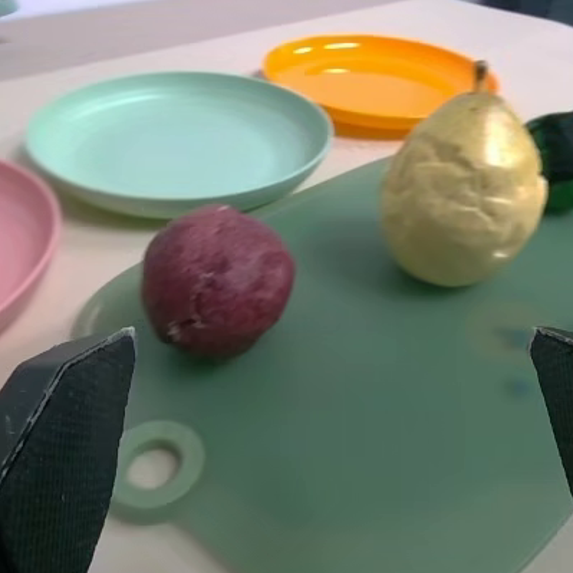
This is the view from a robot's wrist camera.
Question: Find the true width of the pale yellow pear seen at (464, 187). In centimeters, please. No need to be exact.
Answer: Best guess: 8 cm.

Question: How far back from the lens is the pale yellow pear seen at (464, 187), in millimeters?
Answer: 234 mm from the camera.

